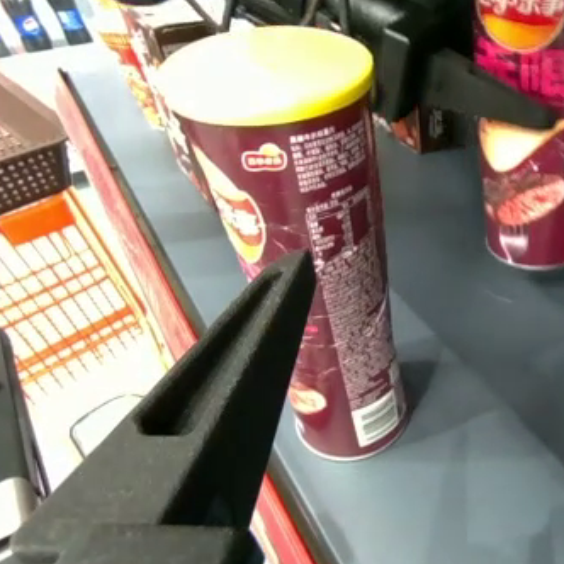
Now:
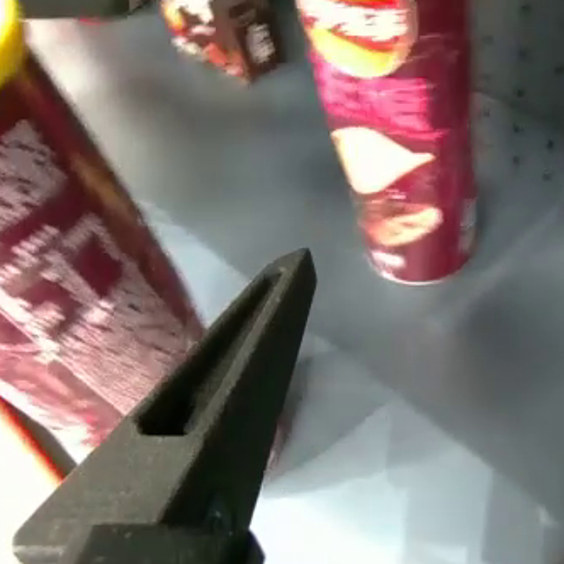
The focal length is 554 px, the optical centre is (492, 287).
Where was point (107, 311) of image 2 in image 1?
[354, 252]
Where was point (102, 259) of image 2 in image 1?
[363, 218]
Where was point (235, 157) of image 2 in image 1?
[400, 205]
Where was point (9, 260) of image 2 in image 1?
[325, 200]
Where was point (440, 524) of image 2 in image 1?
[523, 513]
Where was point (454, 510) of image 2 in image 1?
[537, 505]
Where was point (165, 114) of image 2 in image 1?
hidden
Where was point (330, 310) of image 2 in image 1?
[458, 330]
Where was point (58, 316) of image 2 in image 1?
[331, 245]
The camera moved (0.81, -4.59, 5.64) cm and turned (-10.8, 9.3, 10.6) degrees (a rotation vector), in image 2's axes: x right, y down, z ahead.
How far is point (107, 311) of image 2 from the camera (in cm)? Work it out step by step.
In image 1: (354, 252)
Lens distortion: small
Corrected for the turn = (354, 252) rotated by (10.8, -9.3, -10.6) degrees = (234, 177)
Parallax in y = 177 - 311 = -134 px
Pixels from centre = 177 - 287 = -110 px
Depth = (focal length * move down - pixels from centre * move ahead) / parallax = (554 * (-4.59) - (-110) * 5.64) / (-134) = (-2542.86 - (-620.4)) / (-134) = -1922.46 / (-134) = 14.3 cm
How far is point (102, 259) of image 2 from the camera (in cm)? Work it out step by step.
In image 1: (363, 218)
Lens distortion: too large to triangulate
Depth by eye: about 13.8 cm
